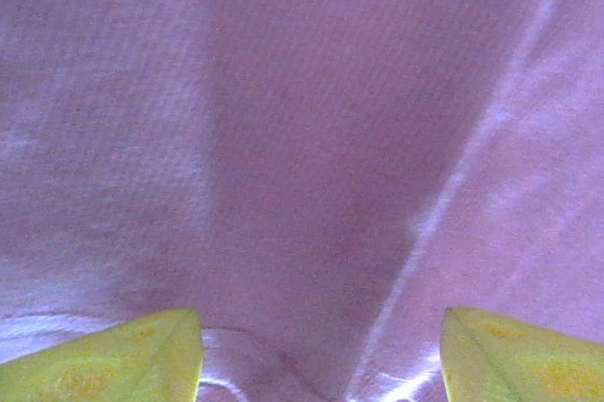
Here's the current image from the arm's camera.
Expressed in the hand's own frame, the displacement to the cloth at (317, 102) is 0.1 cm left, 4.0 cm up and 2.1 cm forward.
